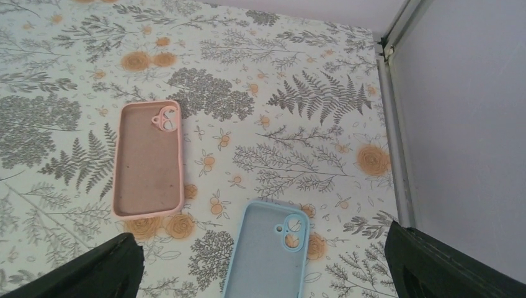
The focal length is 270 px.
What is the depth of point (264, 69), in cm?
40.8
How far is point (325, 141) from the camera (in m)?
0.36
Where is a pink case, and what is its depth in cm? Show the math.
Pixel: (149, 161)
Edges: (115, 161), (182, 158)
Apparent size = √((182 − 115)² + (161 − 158)²) = 67 px
True size ≈ 7.9 cm
Depth = focal length × true size / apparent size = 270 × 7.9 / 67 = 31.8 cm
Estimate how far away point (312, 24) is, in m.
0.47
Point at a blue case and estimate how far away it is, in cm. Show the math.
Pixel: (267, 254)
Edges: (233, 247), (306, 256)
Apparent size = √((306 − 233)² + (256 − 247)²) = 74 px
True size ≈ 7.9 cm
Depth = focal length × true size / apparent size = 270 × 7.9 / 74 = 28.8 cm
